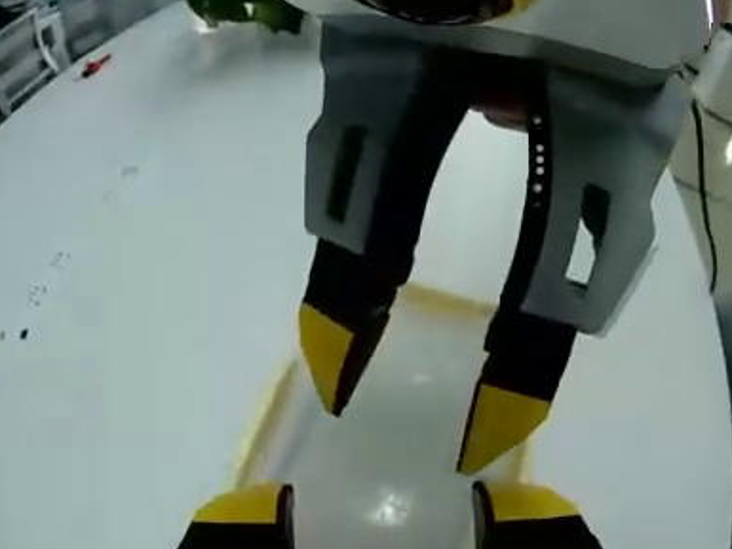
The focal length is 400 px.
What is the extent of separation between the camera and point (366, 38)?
8.9 cm

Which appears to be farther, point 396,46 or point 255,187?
point 255,187

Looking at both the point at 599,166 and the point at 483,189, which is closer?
the point at 599,166

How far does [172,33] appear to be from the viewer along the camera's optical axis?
2.293 ft

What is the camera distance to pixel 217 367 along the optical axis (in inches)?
9.85

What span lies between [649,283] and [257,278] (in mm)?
323

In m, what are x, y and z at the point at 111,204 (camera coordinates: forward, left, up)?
(0.354, 0.264, 0.076)

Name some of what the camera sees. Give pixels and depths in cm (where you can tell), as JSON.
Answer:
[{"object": "white table", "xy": [54, 411], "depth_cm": 22.4}, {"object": "clear plastic container", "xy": [386, 496]}]

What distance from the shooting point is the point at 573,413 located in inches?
8.84

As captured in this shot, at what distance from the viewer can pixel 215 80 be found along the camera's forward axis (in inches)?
19.90

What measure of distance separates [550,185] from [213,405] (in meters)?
0.229

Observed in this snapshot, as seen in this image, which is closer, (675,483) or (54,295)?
(675,483)

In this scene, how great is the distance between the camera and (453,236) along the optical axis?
1.033 feet

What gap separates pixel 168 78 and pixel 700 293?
0.748 m

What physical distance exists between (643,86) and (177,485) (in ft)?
0.907

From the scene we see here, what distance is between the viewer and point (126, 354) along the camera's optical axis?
25.4cm

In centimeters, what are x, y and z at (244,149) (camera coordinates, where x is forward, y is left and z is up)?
(39.3, 12.7, 13.1)

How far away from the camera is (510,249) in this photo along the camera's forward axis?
30.7 centimetres
